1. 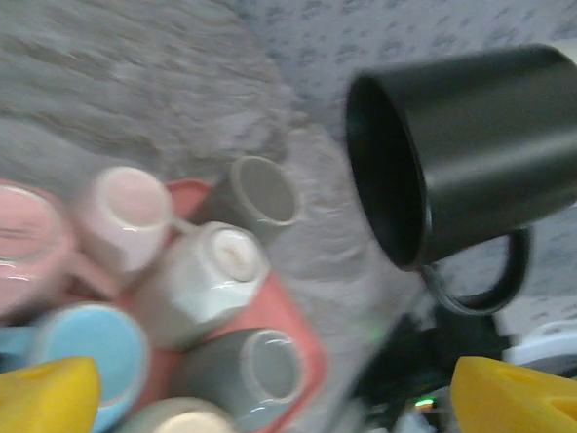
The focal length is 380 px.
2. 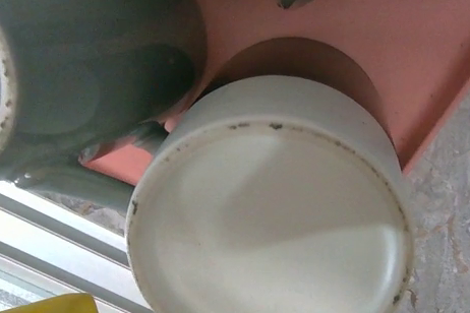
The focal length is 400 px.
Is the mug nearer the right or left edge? left
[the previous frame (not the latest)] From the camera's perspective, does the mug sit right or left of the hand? right
